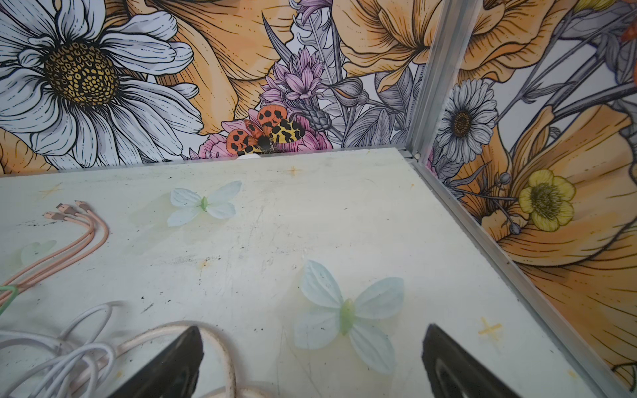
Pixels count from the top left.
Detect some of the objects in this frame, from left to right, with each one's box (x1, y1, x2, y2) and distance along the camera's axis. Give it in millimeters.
1. white cable: [0, 304, 269, 398]; 179 mm
2. pink charging cable: [0, 201, 109, 305]; 253 mm

